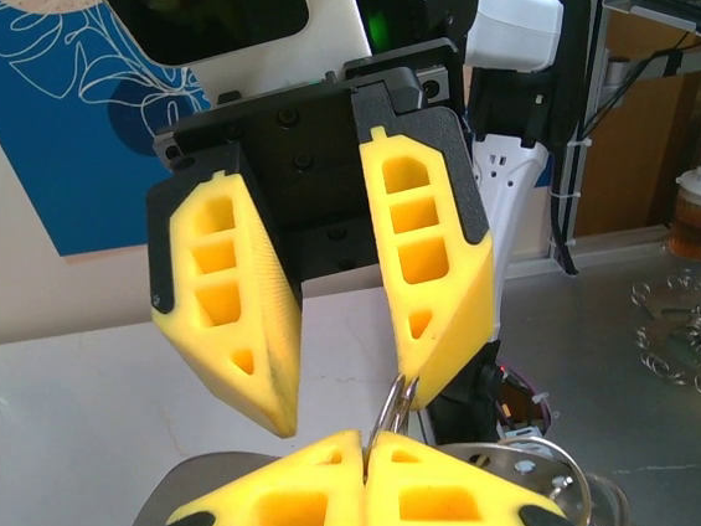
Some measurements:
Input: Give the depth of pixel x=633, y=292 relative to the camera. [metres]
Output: Approx. 0.72 m.
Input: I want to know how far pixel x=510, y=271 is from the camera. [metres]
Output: Approx. 0.78 m.
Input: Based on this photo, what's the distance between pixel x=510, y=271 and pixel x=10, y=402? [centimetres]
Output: Approx. 77 cm.
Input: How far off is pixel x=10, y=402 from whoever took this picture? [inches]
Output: Approx. 27 in.
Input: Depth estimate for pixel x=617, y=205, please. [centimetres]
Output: Approx. 104 cm.
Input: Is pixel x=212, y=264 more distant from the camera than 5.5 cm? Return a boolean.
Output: True
